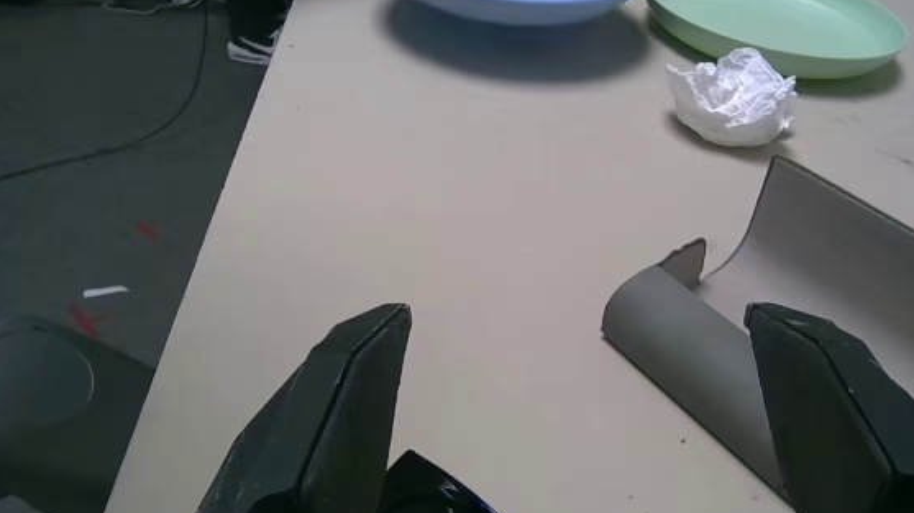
1. Would taping a card over the right half of the image leave the green plate @ (813,27) mostly uncovered?
No.
2. Should someone behind the camera, looking the same way, grab the tissue wad @ (734,100) with their left or right hand if they want to reach across their body?
Left.
3. Imagine wiping the image blank with a sideways stroke beginning at the left border. Does the tissue wad @ (734,100) vanish ahead of the centre point?
No.
